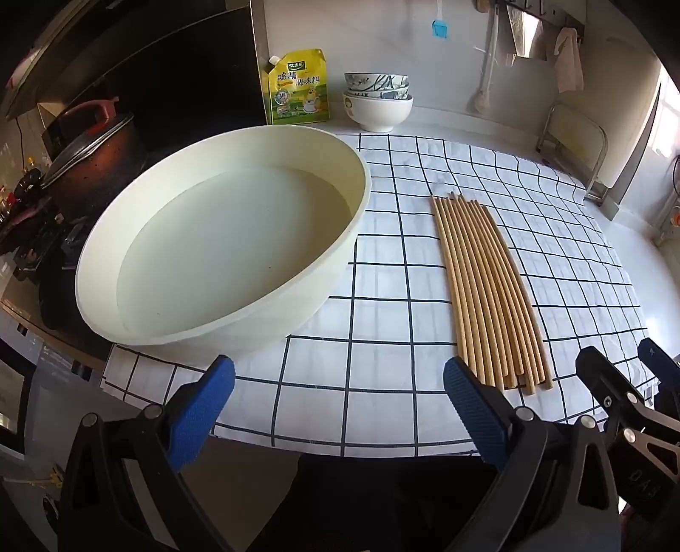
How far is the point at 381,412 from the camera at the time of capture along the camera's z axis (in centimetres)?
15.6

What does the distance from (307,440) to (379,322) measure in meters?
0.104

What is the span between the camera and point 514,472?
0.040m

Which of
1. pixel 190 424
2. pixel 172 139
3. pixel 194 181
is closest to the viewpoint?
pixel 190 424

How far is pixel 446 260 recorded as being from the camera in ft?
0.766

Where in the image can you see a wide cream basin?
(357, 187)

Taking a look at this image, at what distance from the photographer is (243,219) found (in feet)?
0.803

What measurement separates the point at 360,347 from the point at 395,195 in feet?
0.658

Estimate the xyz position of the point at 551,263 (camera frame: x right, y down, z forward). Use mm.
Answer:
(256, -26, 236)

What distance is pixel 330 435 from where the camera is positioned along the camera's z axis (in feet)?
0.484

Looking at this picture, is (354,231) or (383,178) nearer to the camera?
(354,231)

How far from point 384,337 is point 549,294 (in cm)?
19.3

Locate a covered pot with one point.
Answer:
(89, 157)

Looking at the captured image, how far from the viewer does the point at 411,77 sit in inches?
16.03

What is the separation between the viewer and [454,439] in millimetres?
139

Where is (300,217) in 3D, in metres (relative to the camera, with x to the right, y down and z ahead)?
(-0.038, -0.065, 0.244)

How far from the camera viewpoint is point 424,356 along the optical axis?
18.2 centimetres

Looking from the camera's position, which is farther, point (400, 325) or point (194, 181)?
point (194, 181)

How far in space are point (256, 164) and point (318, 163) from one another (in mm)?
92
